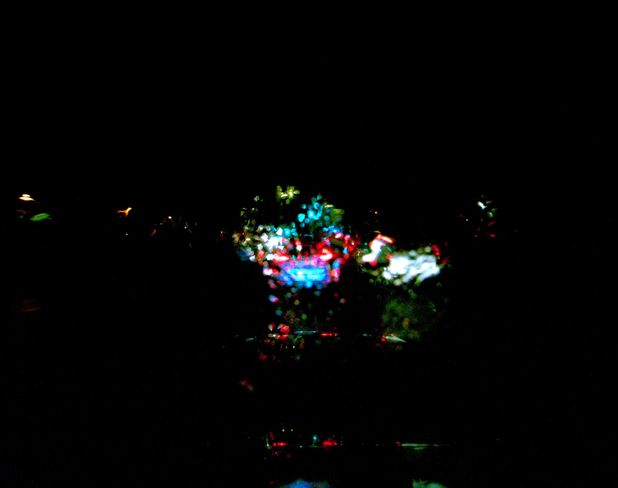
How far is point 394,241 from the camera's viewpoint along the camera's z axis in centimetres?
692

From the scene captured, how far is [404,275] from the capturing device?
6922 millimetres

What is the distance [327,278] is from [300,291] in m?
0.74

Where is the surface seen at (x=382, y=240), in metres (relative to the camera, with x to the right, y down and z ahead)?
(2.06, -0.11, 7.01)

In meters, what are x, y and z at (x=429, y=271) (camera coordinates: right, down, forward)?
(3.34, 0.76, 6.95)

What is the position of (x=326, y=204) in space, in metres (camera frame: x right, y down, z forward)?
(2.98, -6.82, 43.18)

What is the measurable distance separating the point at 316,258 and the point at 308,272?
1.34 feet

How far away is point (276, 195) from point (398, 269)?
39.2ft

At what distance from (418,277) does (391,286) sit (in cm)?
77

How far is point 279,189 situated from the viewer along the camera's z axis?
674 inches

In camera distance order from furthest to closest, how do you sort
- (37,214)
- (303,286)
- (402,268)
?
(37,214)
(402,268)
(303,286)

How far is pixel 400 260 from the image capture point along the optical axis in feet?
22.7

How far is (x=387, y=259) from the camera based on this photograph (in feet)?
22.8

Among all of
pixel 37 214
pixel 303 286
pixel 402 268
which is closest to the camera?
pixel 303 286

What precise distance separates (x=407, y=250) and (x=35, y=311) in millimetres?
8863

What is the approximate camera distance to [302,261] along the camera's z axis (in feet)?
20.5

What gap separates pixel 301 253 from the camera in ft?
20.6

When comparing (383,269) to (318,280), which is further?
(383,269)

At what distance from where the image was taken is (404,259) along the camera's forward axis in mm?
6925

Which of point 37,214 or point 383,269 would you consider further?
point 37,214

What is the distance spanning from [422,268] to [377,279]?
4.09 feet

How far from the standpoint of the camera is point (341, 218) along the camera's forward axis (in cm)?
4334
